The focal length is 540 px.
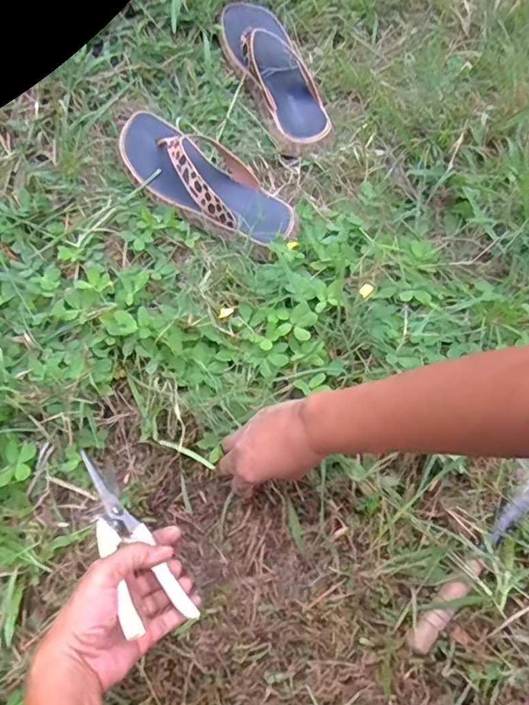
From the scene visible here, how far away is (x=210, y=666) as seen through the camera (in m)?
0.535

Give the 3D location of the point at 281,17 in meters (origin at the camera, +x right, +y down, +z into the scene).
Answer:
(0.026, -0.497, 0.813)

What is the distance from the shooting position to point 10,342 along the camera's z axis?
0.601 meters

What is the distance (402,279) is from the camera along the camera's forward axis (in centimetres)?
66.2

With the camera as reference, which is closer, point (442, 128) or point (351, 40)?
point (442, 128)

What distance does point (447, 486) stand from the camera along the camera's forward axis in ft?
1.955

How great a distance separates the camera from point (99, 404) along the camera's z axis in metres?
0.571

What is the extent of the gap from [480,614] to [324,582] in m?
0.163

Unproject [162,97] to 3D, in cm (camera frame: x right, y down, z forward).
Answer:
(-14.1, -35.1, 74.9)

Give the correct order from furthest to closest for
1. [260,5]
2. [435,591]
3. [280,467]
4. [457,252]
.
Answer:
[260,5], [457,252], [435,591], [280,467]

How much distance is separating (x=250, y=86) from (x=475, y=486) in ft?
2.005

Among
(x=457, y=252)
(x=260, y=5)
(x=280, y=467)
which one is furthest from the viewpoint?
(x=260, y=5)

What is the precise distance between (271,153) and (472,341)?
36.4cm

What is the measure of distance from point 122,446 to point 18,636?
20.8 cm

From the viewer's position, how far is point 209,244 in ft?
2.237

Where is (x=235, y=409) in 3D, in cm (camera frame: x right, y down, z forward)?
(-3.0, 5.9, 56.1)

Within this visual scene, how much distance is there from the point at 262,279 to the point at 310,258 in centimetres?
6.9

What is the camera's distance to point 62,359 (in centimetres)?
59.8

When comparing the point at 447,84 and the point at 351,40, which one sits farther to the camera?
the point at 351,40

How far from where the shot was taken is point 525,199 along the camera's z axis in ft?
2.179

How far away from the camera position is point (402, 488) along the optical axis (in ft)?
2.019

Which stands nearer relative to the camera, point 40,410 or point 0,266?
point 40,410

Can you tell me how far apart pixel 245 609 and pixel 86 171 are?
54.4 cm
